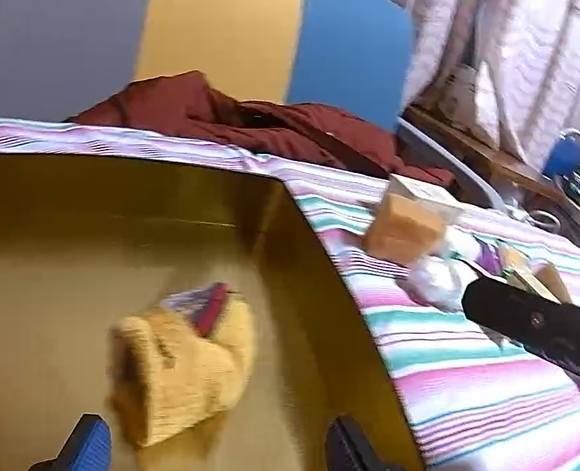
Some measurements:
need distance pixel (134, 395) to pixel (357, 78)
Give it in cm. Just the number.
113.0
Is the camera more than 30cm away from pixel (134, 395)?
No.
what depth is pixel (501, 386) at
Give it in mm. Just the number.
308
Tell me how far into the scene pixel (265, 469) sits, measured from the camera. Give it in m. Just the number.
0.187
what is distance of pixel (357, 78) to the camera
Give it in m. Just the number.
1.147
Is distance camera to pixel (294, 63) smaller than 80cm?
No.
